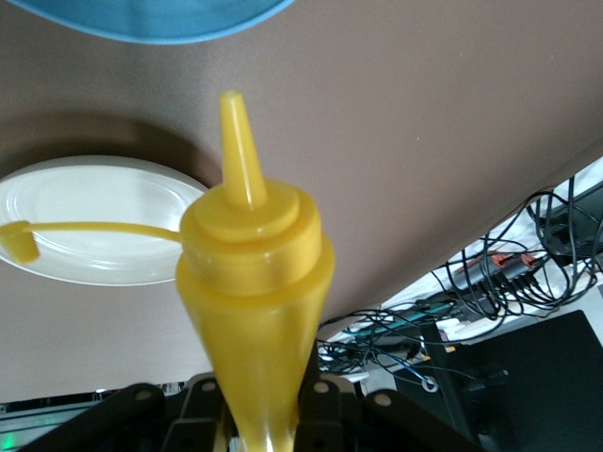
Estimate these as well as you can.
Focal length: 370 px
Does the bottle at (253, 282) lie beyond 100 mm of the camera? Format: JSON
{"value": false}
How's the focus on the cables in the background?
Slightly soft and grainy
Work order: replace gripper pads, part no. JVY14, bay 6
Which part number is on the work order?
The part number is JVY14.
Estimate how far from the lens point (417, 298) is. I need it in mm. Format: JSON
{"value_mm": 742}
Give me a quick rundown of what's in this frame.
A gripper holds a yellow squeeze bottle over a brownish-grey table with a white plate and part of a blue round item, with tangled black cables off to the side.
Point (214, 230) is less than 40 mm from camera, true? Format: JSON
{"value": false}
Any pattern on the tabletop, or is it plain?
Plain, no obvious pattern
